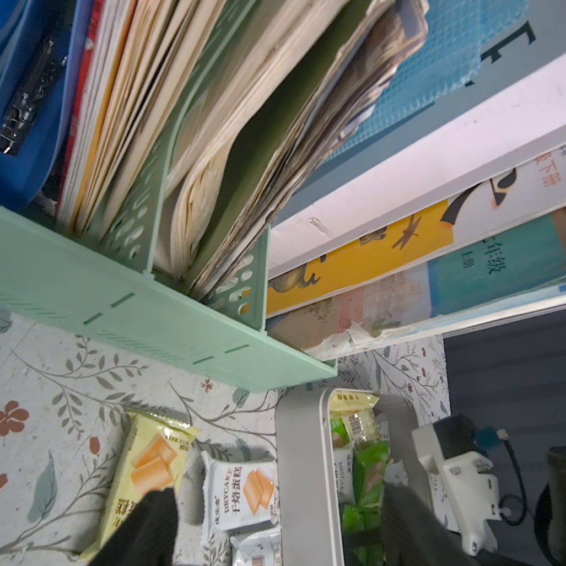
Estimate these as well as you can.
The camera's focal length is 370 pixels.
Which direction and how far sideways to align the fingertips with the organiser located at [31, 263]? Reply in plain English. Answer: The side-to-side move that centers the gripper on the organiser located at [31, 263] is 0.108 m to the left.
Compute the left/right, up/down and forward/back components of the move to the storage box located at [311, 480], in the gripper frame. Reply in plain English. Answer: In the tool frame, the offset from the fingertips to the storage box located at [311, 480] is 0.031 m to the right, 0.175 m down and 0.144 m forward.
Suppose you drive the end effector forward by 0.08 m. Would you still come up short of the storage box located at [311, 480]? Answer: yes
